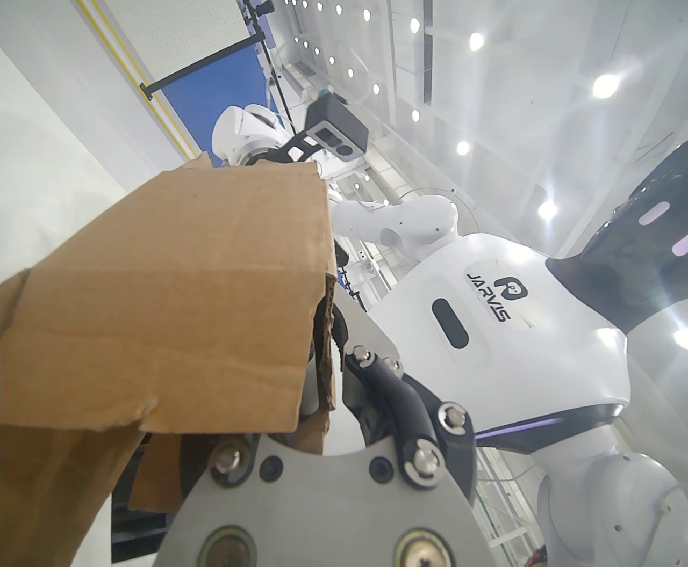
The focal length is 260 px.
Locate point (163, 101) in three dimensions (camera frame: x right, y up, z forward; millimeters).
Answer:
(-1516, 1711, 2235)

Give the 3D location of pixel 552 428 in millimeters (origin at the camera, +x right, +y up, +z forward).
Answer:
(237, -149, 256)

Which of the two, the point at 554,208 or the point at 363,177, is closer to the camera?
the point at 554,208

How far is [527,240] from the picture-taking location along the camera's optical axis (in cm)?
437.5

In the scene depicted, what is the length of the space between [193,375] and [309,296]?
0.030m

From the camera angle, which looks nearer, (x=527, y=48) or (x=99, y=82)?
(x=99, y=82)

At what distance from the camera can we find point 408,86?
4.760 m

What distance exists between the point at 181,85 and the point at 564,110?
442.9 cm

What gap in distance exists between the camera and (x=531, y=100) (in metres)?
3.255

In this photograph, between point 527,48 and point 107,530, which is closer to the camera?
point 107,530

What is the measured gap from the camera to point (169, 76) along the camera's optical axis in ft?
6.876

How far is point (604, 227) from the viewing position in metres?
0.328

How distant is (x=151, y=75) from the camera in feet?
6.810

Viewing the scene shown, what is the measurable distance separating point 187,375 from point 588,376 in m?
0.359

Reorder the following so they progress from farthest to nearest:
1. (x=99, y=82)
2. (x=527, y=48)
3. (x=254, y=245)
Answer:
(x=527, y=48), (x=99, y=82), (x=254, y=245)

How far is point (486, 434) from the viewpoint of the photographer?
11.18 inches

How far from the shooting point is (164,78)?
210.2cm

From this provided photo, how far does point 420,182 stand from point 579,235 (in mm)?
3067

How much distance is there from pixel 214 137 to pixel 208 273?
391 millimetres

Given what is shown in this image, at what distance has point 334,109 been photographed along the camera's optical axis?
0.785 ft

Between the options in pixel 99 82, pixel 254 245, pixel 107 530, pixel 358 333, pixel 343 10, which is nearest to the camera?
pixel 254 245

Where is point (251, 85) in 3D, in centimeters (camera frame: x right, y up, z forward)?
(-71.3, 187.3, 229.4)

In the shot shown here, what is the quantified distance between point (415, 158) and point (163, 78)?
482.6 centimetres
